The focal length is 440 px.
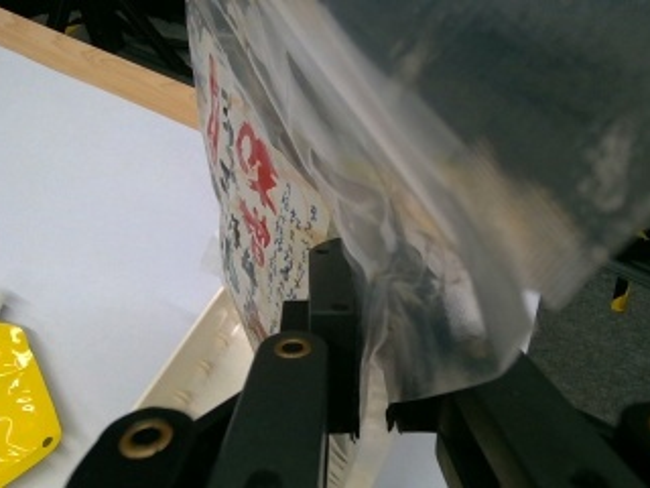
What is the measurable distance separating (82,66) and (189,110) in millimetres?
159

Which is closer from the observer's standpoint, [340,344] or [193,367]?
[340,344]

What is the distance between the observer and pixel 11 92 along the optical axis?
480mm

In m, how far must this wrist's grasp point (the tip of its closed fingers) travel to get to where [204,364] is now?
0.24

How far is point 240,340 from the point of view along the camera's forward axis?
348mm

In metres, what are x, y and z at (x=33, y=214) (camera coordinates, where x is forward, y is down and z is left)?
(0.397, -0.027, 0.265)

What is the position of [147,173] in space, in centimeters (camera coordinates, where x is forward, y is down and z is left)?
(43.5, -6.9, 17.6)

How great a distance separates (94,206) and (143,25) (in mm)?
1303

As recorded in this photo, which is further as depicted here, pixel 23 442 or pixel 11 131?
pixel 11 131

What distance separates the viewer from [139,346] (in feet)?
1.12

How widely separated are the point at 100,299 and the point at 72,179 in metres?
0.14

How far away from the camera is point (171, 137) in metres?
0.47

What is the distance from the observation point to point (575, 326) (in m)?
1.12

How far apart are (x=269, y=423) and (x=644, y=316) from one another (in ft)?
4.59

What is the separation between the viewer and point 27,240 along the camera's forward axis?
38.1cm

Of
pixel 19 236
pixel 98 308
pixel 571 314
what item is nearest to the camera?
pixel 98 308

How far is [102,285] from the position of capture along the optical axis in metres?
0.36

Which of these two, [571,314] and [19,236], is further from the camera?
[571,314]

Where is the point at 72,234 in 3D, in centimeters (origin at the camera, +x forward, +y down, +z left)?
(38.9, -0.8, 22.4)

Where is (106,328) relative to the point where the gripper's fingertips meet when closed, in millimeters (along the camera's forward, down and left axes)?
(233, 60, 180)

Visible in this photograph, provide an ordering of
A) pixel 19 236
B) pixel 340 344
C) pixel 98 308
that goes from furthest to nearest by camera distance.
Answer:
pixel 19 236 > pixel 98 308 > pixel 340 344

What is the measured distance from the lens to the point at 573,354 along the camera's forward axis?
107.7 cm

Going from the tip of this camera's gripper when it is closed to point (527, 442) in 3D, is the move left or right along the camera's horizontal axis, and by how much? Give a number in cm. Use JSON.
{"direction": "right", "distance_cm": 1.6}

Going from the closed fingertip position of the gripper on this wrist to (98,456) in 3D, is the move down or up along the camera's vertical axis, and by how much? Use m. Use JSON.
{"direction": "down", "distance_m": 0.019}

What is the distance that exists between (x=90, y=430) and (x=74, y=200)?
0.21 m

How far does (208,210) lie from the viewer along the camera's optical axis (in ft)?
1.37
